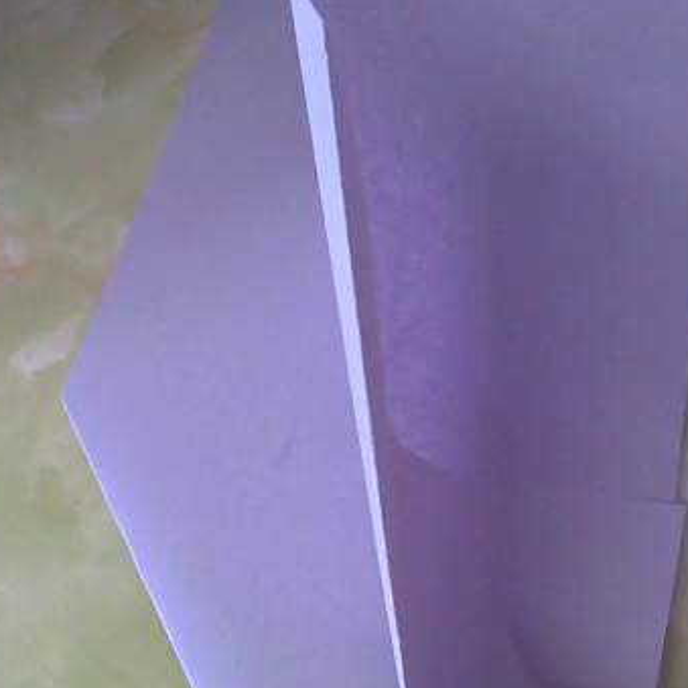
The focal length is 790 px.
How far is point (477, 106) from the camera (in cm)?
13.0
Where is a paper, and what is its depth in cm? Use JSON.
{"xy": [467, 356], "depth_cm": 11.7}
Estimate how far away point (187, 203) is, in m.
0.142
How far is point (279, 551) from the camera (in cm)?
11.5
